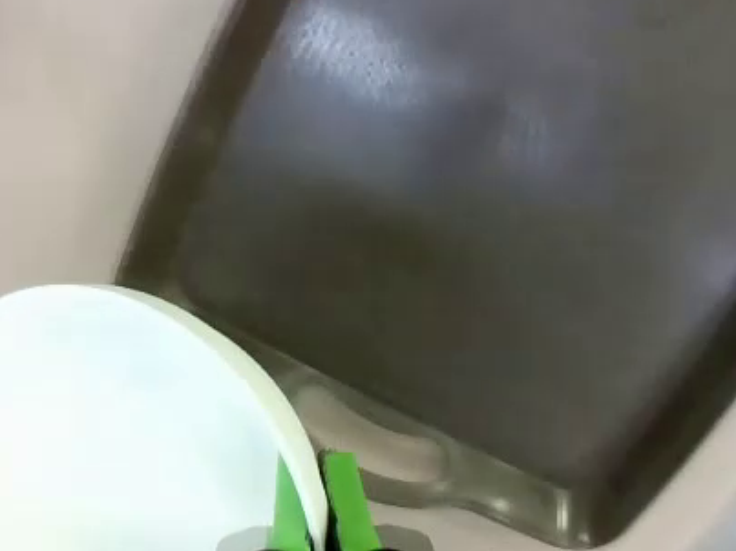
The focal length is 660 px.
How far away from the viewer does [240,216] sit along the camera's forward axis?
29.6cm

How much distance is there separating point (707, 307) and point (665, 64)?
0.116 metres

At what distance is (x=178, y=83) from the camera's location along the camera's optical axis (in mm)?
279

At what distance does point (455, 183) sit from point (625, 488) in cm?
18.1

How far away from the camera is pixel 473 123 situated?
0.272 m

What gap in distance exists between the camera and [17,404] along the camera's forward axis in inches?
5.62

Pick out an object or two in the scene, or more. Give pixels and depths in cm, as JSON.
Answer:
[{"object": "white bowl", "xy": [86, 475], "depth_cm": 15.0}]

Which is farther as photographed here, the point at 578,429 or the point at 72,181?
the point at 578,429

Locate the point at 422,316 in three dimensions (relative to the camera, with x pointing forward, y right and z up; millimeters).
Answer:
(305, 25, -19)

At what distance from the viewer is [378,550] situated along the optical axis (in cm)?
10.5

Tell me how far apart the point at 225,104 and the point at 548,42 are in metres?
0.139

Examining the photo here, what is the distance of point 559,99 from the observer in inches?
10.47

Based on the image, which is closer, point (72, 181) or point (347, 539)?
point (347, 539)

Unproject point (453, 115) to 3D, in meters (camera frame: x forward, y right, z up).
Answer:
(0.272, 0.037, 0.067)

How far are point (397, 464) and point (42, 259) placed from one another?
0.209 m

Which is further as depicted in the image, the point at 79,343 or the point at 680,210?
the point at 680,210

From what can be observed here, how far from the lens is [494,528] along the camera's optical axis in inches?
13.68

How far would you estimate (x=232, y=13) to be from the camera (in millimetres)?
241
